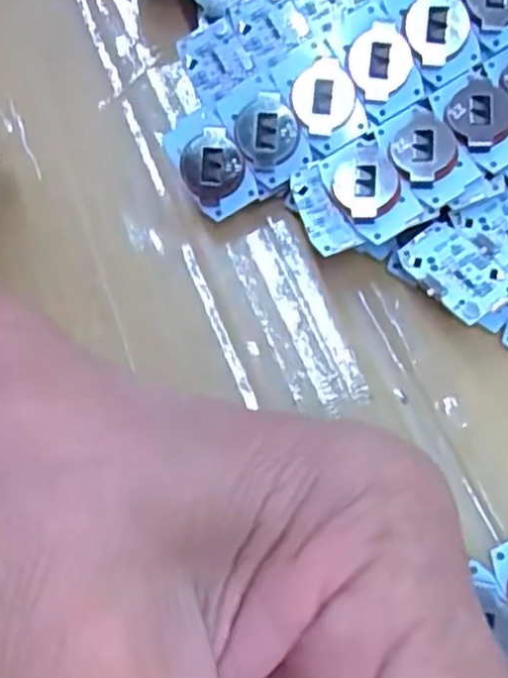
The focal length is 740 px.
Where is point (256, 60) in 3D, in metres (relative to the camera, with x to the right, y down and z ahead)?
(0.001, -0.079, 0.207)

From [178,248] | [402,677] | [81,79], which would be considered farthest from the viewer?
[81,79]

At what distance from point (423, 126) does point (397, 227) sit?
0.096ft

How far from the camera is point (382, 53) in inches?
7.84

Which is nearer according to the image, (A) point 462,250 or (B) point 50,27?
(A) point 462,250

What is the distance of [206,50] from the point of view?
0.21 meters

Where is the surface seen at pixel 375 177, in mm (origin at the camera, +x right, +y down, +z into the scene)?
(32, -43, 194)

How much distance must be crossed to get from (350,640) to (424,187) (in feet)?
0.41

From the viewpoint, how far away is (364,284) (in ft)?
0.68

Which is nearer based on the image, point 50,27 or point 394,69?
point 394,69

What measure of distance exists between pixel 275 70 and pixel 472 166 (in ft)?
0.20

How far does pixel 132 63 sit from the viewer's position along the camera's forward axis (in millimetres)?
247

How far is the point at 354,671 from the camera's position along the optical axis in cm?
10.3

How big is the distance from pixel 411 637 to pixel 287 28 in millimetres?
166

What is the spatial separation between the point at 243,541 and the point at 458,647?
0.03m

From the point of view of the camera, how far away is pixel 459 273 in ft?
0.62

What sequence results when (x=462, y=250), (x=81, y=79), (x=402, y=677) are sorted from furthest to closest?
1. (x=81, y=79)
2. (x=462, y=250)
3. (x=402, y=677)

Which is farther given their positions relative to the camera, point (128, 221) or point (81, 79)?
point (81, 79)

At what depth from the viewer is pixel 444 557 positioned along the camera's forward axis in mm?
107

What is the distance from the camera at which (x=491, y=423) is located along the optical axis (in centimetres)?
18.9

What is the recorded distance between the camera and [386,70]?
20.0 centimetres

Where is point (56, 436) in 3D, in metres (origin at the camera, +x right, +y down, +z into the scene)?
(-0.028, 0.014, 0.110)
